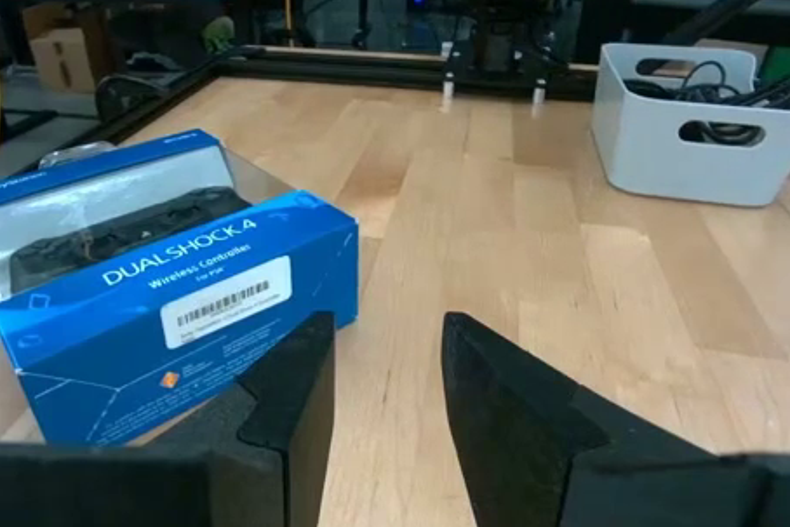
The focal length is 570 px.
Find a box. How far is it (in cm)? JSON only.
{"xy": [181, 273], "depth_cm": 25.8}
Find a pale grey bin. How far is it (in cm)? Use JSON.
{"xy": [662, 166], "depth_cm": 44.5}
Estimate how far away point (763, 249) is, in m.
0.397
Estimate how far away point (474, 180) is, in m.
0.494
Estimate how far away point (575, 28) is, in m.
1.064
